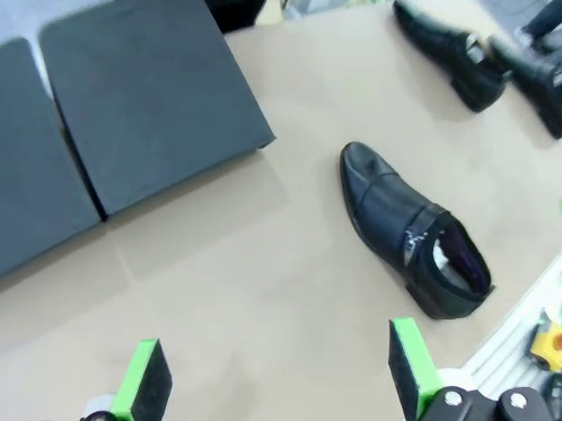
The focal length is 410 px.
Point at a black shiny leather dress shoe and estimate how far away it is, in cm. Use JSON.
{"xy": [406, 228], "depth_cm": 47.5}
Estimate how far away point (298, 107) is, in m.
0.58
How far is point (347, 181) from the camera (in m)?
0.53
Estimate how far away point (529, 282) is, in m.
0.58
